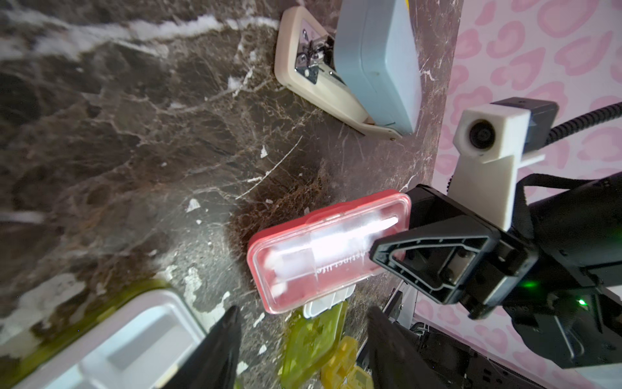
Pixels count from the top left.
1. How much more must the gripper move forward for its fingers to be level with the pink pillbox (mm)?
53
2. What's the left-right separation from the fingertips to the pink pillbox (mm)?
13 right
